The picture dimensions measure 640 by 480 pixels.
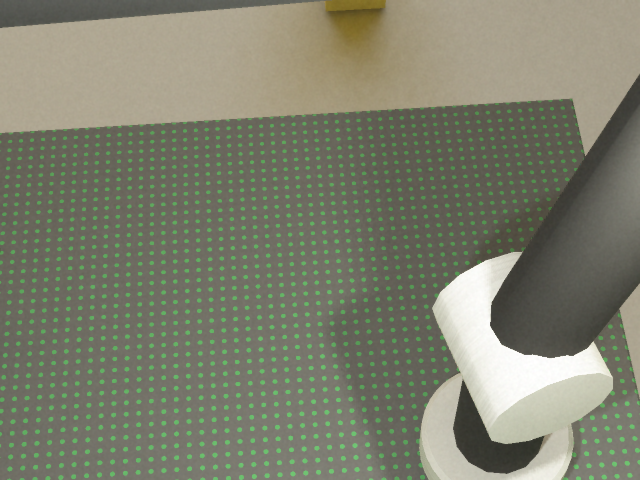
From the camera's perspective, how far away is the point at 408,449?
3.147ft

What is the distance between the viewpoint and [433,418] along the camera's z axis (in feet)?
3.067

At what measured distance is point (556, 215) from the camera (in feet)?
2.321

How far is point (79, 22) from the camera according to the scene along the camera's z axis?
223.2 centimetres

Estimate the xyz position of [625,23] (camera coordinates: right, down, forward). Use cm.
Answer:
(54.2, -38.4, 221.8)

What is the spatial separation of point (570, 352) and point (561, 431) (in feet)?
0.606

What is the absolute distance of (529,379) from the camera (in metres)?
0.759

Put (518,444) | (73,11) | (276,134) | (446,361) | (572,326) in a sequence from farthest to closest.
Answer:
(276,134)
(446,361)
(518,444)
(572,326)
(73,11)

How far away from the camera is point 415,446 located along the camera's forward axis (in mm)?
960

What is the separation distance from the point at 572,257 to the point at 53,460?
0.459 m

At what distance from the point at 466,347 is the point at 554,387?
0.207 feet

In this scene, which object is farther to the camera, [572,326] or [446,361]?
[446,361]

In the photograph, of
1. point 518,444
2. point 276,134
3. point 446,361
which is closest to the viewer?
point 518,444

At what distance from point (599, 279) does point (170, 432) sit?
0.403m

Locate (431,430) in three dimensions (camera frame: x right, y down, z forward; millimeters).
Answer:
(83, 142, 930)

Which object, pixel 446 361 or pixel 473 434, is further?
pixel 446 361

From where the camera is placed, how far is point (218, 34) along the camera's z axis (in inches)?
87.15

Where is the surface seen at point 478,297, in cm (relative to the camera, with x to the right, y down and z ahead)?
(10.0, 3.6, 79.3)

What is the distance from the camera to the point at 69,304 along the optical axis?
3.380 feet

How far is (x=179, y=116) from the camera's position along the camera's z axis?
2117 millimetres

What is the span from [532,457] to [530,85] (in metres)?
1.322

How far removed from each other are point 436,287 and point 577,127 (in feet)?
0.699
